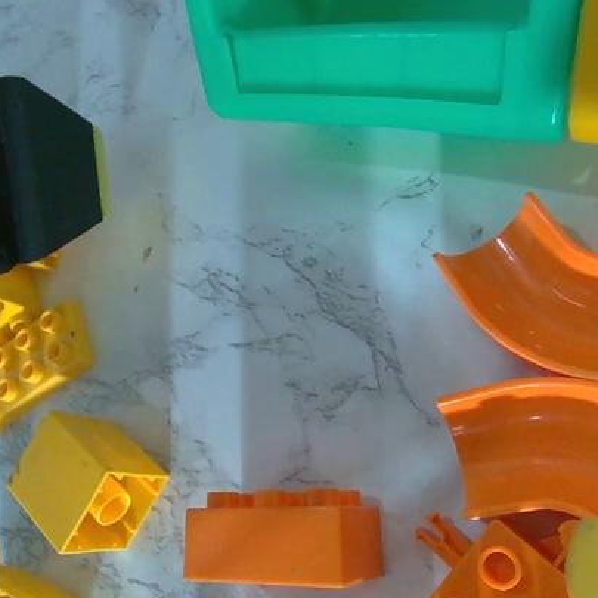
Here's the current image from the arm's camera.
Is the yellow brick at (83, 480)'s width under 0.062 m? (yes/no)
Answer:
Yes
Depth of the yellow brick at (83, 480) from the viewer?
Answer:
Around 19 cm
